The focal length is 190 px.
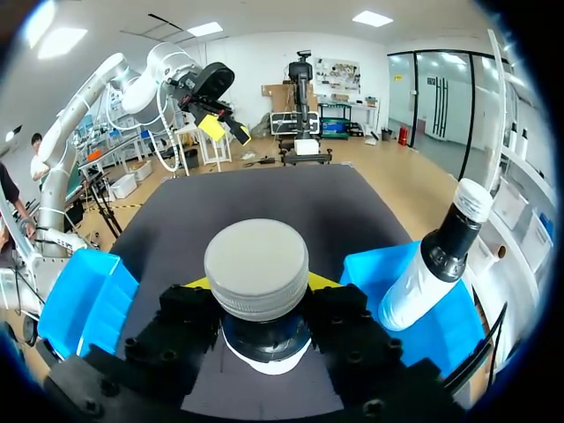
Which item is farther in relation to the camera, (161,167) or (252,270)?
(161,167)

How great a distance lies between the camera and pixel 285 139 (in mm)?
3251

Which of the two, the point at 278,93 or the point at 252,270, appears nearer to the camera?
the point at 252,270

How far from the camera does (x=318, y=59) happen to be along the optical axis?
3014 millimetres

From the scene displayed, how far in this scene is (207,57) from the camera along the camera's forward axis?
2.945 metres

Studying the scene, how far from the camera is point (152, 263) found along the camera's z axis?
0.297m

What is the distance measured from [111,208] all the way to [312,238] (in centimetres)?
284.9

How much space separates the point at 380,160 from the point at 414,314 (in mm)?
2928

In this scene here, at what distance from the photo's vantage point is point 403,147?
119.29 inches

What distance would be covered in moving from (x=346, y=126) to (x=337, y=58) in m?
1.648

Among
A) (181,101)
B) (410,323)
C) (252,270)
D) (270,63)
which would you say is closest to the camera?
(252,270)

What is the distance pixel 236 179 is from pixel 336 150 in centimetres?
274.6

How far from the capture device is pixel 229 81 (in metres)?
0.299

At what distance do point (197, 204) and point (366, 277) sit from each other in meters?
0.412

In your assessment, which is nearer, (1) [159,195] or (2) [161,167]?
(1) [159,195]

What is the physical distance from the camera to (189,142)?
144.92 inches

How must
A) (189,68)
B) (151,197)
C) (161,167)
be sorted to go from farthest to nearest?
(161,167) → (151,197) → (189,68)

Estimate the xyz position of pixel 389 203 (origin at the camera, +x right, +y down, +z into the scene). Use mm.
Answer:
(1225, -31, 1649)

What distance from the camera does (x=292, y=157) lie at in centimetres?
234.5

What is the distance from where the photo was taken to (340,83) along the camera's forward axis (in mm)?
3304

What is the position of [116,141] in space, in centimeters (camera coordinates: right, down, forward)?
(-266.9, -112.0, 224.4)

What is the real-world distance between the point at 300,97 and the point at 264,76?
6.369ft

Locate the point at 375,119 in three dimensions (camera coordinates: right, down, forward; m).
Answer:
(2.472, -2.056, 3.564)
